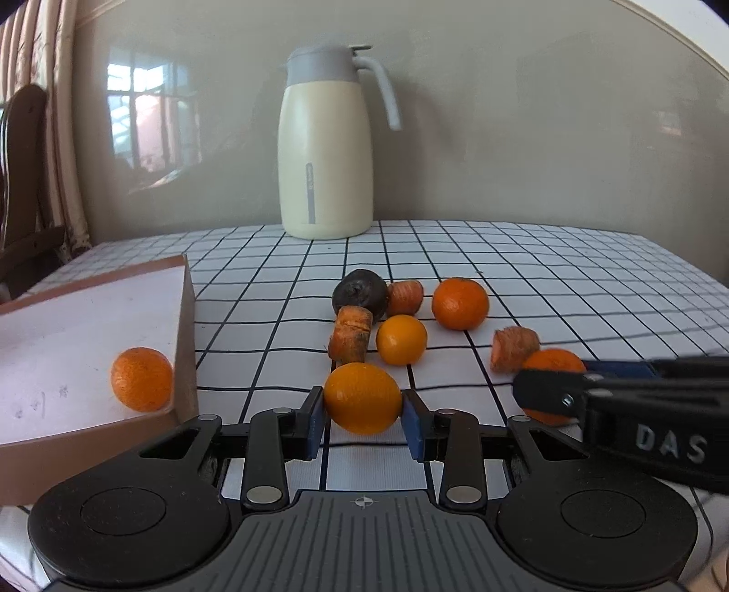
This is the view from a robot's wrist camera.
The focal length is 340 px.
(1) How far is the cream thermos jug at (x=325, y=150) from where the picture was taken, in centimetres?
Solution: 39.1 cm
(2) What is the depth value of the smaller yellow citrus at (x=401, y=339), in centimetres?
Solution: 20.1 cm
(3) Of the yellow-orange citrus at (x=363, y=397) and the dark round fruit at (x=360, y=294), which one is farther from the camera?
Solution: The dark round fruit
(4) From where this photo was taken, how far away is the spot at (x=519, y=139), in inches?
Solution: 19.7 in
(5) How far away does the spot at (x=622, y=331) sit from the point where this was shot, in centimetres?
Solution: 23.5 cm
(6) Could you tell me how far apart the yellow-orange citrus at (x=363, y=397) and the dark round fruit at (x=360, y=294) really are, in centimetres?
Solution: 12.3 cm
